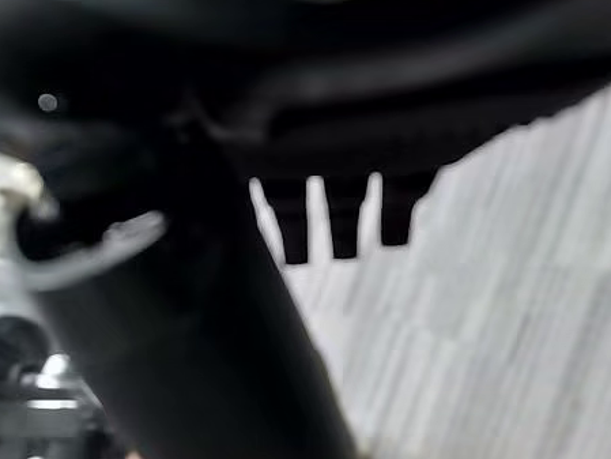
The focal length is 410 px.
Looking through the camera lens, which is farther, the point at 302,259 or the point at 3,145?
the point at 302,259

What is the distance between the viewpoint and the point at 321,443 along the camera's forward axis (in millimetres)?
66

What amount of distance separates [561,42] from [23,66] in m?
0.064

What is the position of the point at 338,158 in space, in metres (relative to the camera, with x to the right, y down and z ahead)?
(0.005, -0.011, 0.067)

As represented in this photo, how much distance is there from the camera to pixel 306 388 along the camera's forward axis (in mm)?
65

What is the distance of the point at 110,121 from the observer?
0.058 meters

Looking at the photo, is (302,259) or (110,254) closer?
(110,254)

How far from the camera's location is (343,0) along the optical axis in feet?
0.150

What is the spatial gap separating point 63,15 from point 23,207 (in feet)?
0.086

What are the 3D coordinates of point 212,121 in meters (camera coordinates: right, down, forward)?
(-0.012, -0.014, 0.057)

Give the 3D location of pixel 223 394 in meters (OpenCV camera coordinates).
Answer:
(-0.011, 0.023, 0.058)

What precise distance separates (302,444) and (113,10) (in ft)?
0.206

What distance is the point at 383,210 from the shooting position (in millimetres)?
126

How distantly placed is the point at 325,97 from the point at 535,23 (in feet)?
0.084

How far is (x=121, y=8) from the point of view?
0.048m

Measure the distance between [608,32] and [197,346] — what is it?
65mm

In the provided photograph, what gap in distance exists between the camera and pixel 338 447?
0.069 metres

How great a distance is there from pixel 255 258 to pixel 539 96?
46 mm

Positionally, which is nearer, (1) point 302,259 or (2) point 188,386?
(2) point 188,386

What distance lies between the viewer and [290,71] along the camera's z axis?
0.169 ft

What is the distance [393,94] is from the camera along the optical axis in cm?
5.4
